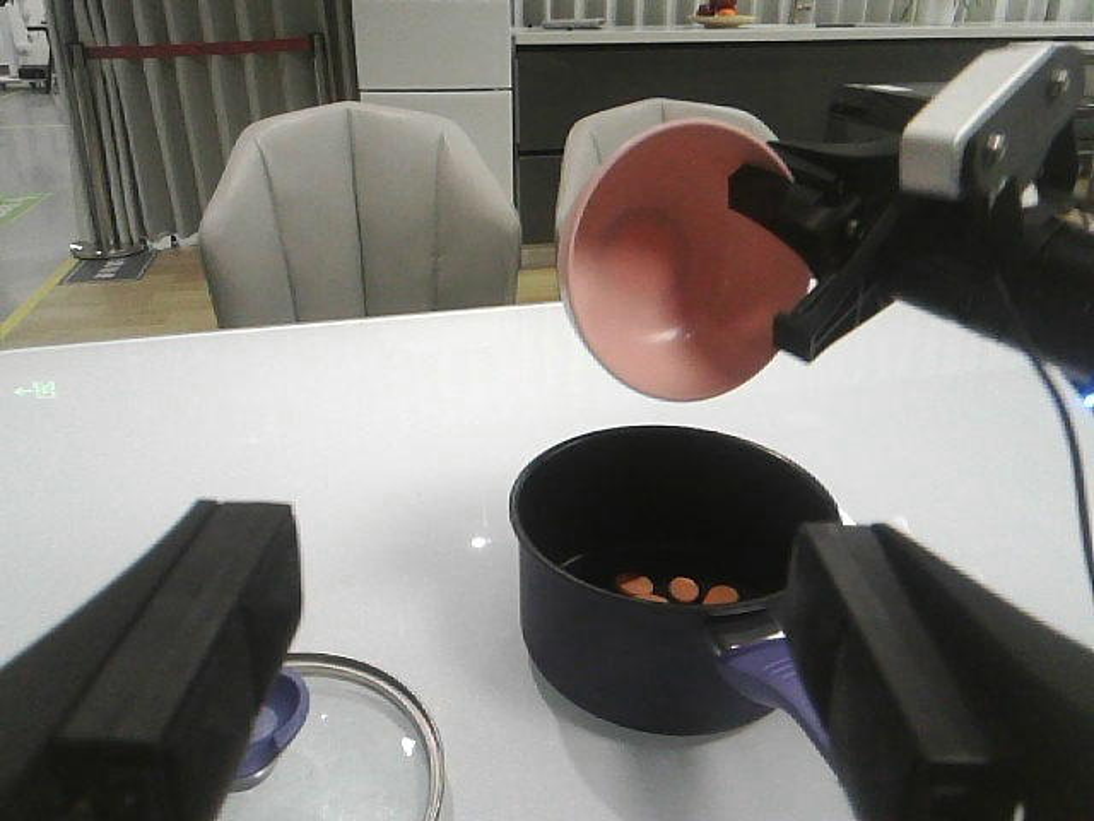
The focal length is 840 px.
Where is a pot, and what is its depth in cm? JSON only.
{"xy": [655, 503], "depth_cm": 52.7}
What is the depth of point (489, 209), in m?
1.319
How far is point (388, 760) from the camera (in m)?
0.399
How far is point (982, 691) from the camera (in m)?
0.075
